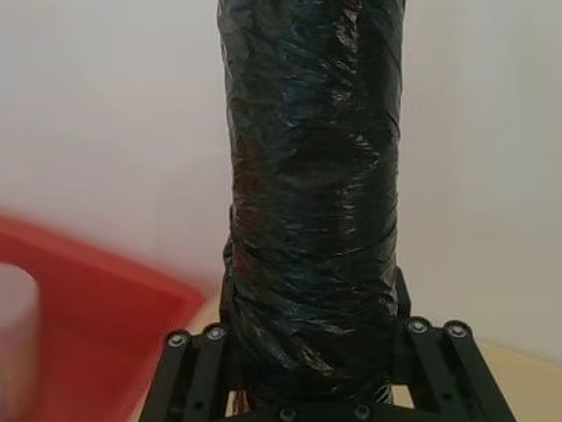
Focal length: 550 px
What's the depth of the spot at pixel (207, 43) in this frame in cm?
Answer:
27.8
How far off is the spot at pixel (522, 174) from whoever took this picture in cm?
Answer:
27.3
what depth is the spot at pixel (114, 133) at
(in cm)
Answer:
32.4
